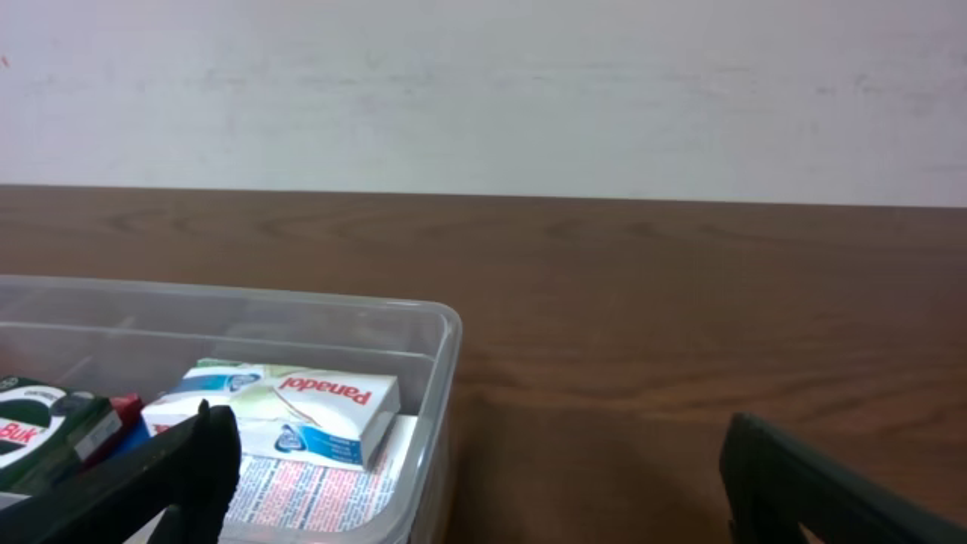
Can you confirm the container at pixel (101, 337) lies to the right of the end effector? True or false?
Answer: False.
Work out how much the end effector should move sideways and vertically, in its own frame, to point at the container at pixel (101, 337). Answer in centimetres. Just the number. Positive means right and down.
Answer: [-22.9, 8.8]
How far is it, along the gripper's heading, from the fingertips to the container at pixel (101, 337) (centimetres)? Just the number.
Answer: 17.6
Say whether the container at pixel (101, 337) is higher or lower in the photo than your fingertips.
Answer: Higher.
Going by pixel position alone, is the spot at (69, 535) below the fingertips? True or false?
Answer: True.
